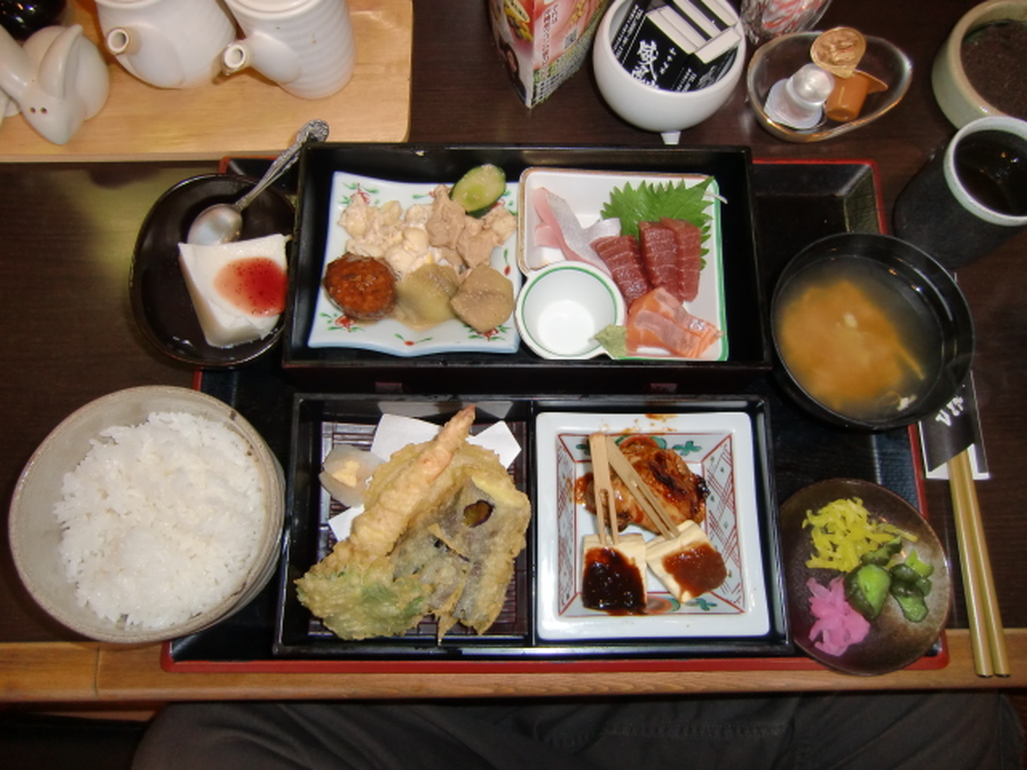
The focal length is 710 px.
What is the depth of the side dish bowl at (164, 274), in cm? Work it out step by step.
Edge pixels: (212, 173), (212, 367)
Real size ≈ 12.3 cm
Size in the image = 367 − 173 = 194 px
Distance = focal length × real size / size in the image = 710 × 12.3 / 194 = 45.0 cm
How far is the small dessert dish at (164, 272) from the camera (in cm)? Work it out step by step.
Edge pixels: (211, 174), (211, 367)
Real size ≈ 12.2 cm
Size in the image = 367 − 174 = 193 px
Distance = focal length × real size / size in the image = 710 × 12.2 / 193 = 44.9 cm
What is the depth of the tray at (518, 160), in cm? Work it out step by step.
Edge pixels: (291, 268), (757, 268)
Real size ≈ 28.5 cm
Size in the image = 757 − 291 = 466 px
Distance = focal length × real size / size in the image = 710 × 28.5 / 466 = 43.4 cm
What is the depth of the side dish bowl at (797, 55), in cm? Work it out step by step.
Edge pixels: (745, 80), (911, 80)
Real size ≈ 11.5 cm
Size in the image = 911 − 745 = 166 px
Distance = focal length × real size / size in the image = 710 × 11.5 / 166 = 49.2 cm
